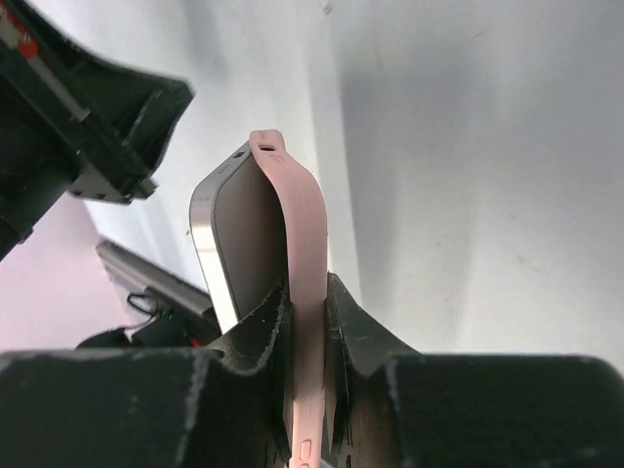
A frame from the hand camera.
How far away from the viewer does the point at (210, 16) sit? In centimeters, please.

23.9 cm

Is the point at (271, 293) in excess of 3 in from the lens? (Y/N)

Y

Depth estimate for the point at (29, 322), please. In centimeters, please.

67.3 cm

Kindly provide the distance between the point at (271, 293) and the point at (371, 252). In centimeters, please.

12.4 cm

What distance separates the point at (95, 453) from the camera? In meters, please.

0.030 m

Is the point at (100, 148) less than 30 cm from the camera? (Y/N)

Y

